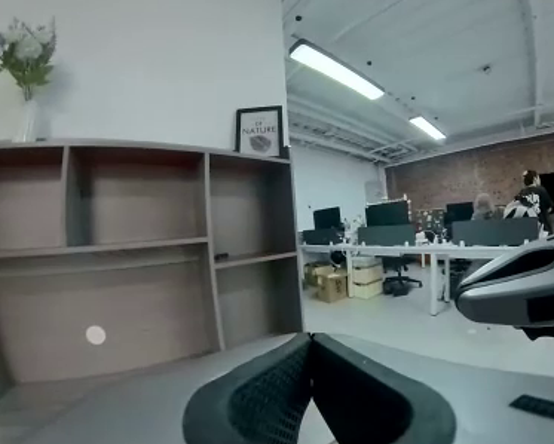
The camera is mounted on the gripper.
### What depth would a depth sensor at the camera report for the point at (424, 74), in m? Digits only.
2.2

### How do the point at (268, 76) and the point at (391, 257) compare, which is closer to the camera?
point at (268, 76)

### Checking: how far is the point at (233, 40) from my camera right now, in m? Digits only.
0.7

